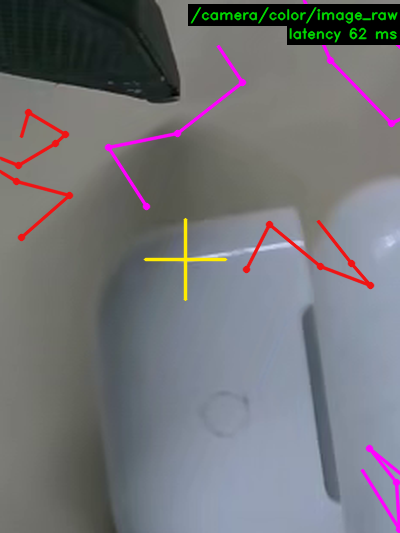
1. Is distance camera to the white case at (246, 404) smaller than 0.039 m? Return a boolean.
False
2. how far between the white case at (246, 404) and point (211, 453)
0.007 m
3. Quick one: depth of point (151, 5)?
0.081 m
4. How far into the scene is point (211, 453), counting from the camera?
0.080 m
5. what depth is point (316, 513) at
0.079 m
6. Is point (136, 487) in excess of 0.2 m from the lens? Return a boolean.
False
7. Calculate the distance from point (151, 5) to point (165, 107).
0.029 m
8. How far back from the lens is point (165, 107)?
0.109 m
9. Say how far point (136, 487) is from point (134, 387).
0.012 m
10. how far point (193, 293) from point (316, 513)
0.030 m
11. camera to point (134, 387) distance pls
0.082 m
